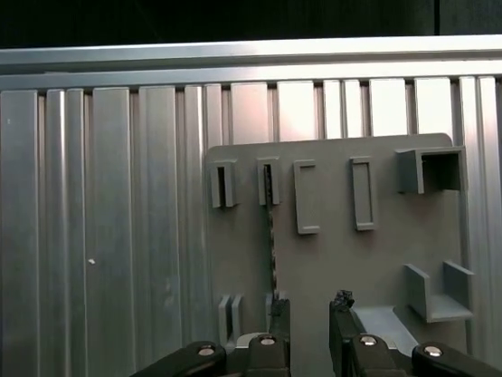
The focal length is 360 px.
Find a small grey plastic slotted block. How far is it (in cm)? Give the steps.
Pixel: (429, 169)
Edges: (398, 172), (465, 167)
Apparent span = sqrt((465 - 398)^2 + (172 - 167)^2) = 67 px
True span ≈ 5.2 cm
Distance from the camera = focal length * true span / apparent span = 360 * 5.2 / 67 = 27.9 cm
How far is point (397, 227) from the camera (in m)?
0.300
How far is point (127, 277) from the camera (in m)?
0.301
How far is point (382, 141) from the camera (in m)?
0.303
